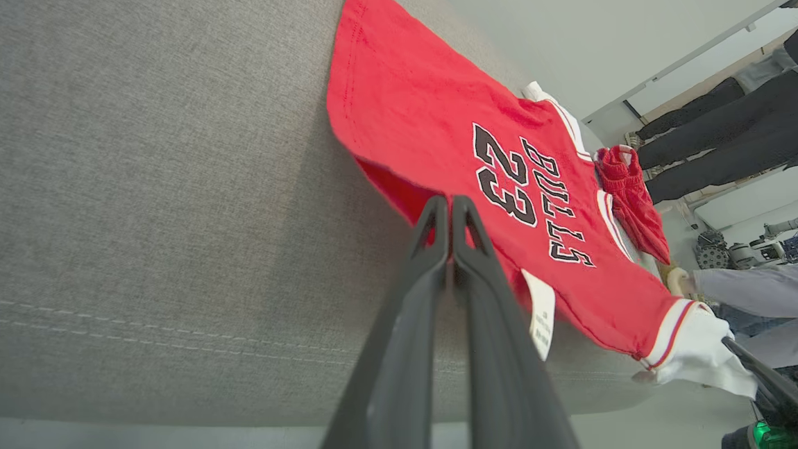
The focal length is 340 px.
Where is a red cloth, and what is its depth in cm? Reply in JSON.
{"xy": [636, 214], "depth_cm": 49.8}
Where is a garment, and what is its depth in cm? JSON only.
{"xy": [442, 135], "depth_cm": 28.4}
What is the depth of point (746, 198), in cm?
288.2
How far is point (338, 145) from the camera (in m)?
0.21
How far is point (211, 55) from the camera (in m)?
0.18
